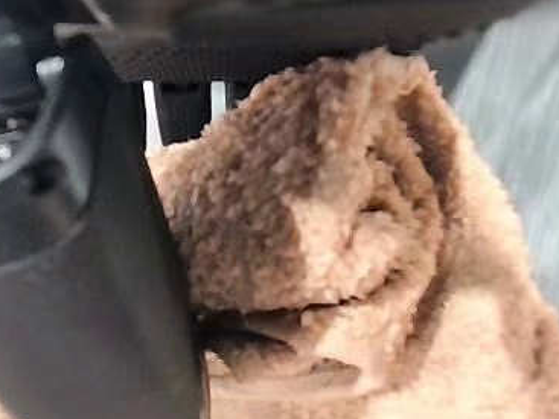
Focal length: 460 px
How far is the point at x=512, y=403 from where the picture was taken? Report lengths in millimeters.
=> Approximately 103 mm
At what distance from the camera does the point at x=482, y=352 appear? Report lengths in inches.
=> Approximately 3.8 in
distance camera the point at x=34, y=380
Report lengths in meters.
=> Approximately 0.065 m
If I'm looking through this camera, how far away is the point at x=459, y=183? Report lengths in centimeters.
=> Approximately 8.8 cm
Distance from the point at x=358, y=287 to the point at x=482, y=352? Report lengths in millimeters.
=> Approximately 38 mm
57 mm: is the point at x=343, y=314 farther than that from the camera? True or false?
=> True
